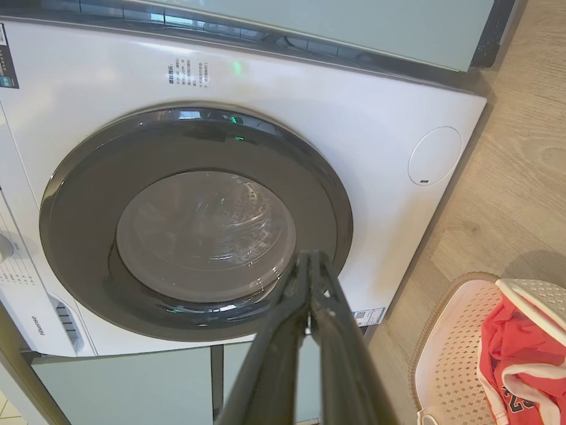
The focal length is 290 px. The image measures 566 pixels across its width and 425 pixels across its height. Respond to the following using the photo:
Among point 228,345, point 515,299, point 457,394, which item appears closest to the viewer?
point 515,299

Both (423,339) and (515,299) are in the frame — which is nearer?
(515,299)

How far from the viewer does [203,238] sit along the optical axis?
1.803 feet

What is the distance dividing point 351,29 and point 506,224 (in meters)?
0.405

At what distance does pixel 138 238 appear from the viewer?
514 millimetres

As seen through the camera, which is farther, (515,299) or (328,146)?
(328,146)

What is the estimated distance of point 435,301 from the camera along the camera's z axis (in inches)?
24.35

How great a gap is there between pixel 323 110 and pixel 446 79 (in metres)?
0.230

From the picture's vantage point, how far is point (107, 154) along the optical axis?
39.0 cm

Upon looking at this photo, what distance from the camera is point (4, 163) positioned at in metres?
0.411

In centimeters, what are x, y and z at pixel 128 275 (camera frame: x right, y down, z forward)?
(-27.0, 11.0, 53.0)

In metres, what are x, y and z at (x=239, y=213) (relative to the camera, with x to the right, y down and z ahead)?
(-0.078, 0.002, 0.531)

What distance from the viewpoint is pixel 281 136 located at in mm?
398

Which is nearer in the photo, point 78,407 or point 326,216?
point 326,216

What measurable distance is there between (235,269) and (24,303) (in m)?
0.386

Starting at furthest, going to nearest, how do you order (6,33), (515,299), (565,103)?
(565,103), (6,33), (515,299)

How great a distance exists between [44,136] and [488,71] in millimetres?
703

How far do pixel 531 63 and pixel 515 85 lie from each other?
39 mm

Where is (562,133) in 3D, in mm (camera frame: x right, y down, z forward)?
(408, -116, 382)

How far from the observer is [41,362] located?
2.113 ft

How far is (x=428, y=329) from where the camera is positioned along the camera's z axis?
44.2cm

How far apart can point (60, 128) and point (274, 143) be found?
0.918ft

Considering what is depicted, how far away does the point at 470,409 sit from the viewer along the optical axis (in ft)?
1.474
